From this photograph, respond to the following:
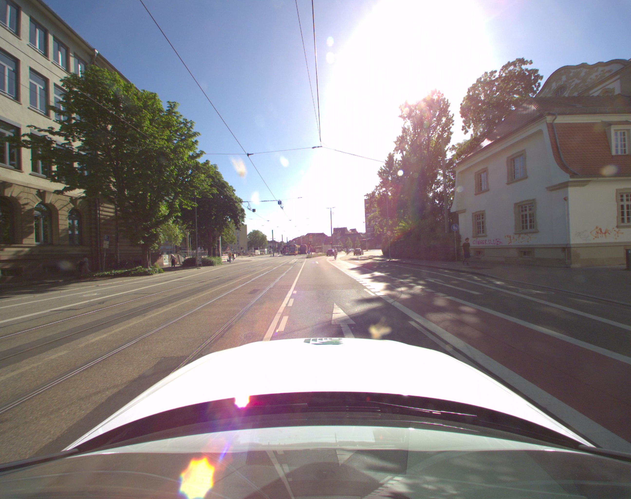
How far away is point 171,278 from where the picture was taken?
1642cm

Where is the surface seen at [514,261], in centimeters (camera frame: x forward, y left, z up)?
(1512, -1246, -85)

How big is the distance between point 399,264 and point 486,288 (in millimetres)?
13461

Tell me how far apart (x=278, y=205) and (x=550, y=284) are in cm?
1771

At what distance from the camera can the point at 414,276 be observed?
12388 millimetres

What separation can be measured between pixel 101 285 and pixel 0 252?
7.02m

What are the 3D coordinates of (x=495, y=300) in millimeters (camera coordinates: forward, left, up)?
(6596, -4912, -1441)

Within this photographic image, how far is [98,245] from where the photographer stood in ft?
67.6

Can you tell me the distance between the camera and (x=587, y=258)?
11775mm

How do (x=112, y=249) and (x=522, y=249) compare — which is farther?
(x=112, y=249)

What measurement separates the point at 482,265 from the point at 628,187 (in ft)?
24.3

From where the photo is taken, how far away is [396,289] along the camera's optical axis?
8.58m

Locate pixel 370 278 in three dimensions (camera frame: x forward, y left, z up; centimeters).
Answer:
(1191, -257, -153)

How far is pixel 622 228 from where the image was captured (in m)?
11.9

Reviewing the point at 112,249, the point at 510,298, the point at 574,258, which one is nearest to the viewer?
the point at 510,298

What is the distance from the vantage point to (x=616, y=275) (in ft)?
30.5

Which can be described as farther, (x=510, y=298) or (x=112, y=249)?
(x=112, y=249)

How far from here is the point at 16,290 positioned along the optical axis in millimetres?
12307

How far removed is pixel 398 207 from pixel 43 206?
115 feet

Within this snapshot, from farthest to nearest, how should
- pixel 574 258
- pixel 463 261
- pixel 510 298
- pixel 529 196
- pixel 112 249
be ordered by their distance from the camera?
pixel 112 249 → pixel 463 261 → pixel 529 196 → pixel 574 258 → pixel 510 298

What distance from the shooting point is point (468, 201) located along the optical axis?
19.3m

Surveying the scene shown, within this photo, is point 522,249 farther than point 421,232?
No

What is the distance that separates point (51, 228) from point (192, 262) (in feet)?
39.2
